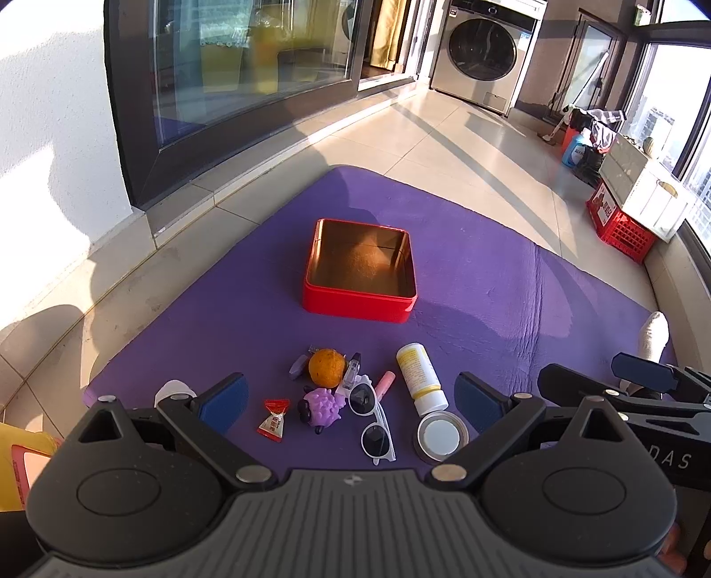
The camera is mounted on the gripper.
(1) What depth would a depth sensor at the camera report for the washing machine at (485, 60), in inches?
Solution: 69.0 in
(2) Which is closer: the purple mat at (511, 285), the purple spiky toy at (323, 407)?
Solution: The purple spiky toy
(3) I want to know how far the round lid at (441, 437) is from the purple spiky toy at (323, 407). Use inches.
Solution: 6.7 in
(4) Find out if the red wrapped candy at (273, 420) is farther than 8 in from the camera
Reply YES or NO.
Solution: YES
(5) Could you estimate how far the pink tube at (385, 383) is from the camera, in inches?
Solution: 18.8 in
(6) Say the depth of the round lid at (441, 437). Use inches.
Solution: 16.6 in
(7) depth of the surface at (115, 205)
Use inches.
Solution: 19.6 in
